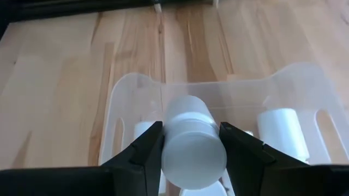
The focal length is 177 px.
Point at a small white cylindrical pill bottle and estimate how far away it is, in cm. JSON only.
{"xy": [192, 139], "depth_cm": 9.0}
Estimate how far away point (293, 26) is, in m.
0.286
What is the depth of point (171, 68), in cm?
27.1
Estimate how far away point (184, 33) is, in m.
0.301
